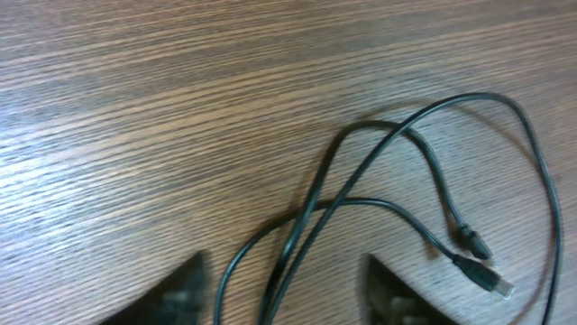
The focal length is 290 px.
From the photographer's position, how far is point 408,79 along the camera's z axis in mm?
152

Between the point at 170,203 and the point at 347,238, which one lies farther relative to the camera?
the point at 347,238

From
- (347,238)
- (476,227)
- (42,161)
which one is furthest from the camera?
(476,227)

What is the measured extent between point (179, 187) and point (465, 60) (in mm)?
163

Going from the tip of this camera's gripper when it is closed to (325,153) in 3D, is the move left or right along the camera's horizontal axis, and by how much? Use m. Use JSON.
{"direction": "right", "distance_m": 0.019}

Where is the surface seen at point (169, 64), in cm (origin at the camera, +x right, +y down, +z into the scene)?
(-5.1, -4.2, 12.3)

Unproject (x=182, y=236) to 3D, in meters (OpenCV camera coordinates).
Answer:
(-0.047, 0.032, 0.129)

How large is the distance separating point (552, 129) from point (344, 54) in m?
0.144

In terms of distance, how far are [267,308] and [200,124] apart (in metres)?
0.090

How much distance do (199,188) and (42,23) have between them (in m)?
0.087

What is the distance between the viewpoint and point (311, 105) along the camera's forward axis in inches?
5.50

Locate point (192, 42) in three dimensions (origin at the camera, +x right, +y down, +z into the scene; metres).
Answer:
(-0.041, -0.052, 0.125)

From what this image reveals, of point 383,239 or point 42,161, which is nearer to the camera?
point 42,161

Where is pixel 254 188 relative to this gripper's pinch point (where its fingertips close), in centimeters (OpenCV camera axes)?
(-1.5, -2.2, 4.0)

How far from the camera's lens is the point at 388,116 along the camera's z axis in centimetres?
15.0

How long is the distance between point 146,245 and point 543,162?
22.5 centimetres

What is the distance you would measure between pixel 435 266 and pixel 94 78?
0.191 metres

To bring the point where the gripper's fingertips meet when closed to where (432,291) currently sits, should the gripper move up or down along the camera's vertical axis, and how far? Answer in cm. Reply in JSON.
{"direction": "down", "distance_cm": 3.8}

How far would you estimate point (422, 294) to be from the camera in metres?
0.161

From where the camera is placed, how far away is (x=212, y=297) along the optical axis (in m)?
0.133

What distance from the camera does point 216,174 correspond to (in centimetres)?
13.1

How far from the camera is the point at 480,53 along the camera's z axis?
16.2 centimetres

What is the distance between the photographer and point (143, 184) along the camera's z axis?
0.124 metres

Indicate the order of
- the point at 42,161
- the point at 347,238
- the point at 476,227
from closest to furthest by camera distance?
the point at 42,161 → the point at 347,238 → the point at 476,227

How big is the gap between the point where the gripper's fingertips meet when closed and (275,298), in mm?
51

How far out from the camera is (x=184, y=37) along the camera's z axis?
124 millimetres

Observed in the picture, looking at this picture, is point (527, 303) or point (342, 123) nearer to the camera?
point (342, 123)
